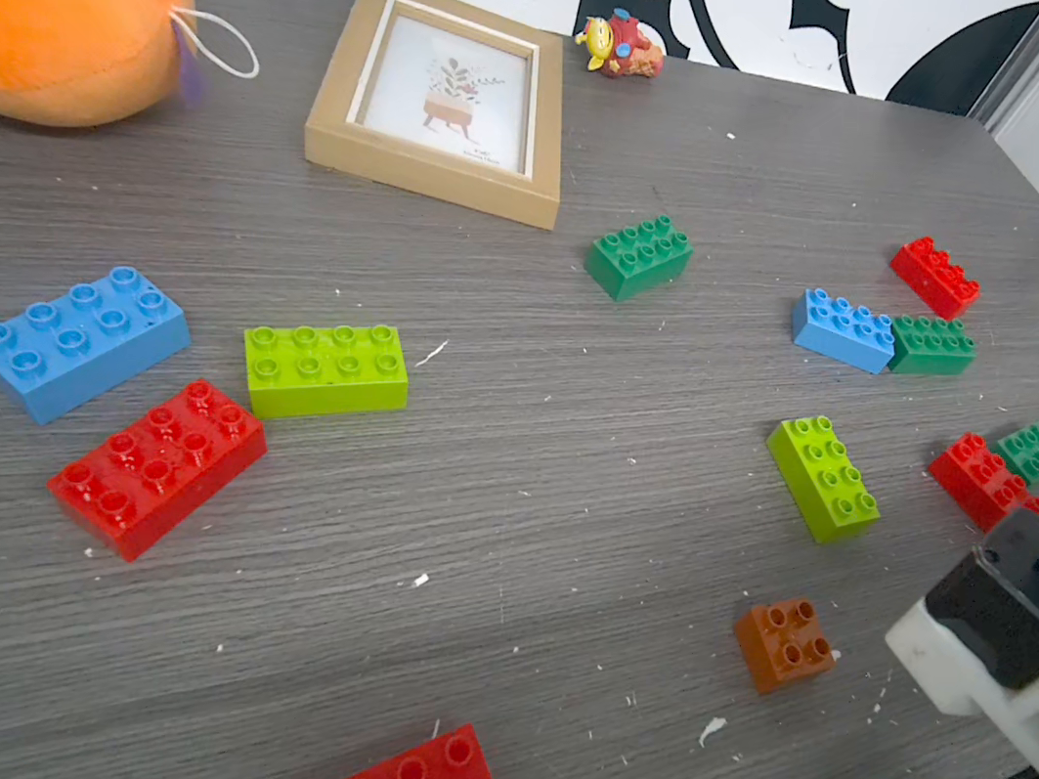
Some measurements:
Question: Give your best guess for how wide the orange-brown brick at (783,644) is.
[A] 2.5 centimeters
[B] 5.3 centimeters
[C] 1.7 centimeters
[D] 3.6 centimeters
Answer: [D]

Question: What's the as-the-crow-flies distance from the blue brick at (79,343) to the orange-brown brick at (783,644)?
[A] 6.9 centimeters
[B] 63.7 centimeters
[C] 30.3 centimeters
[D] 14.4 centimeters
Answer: [C]

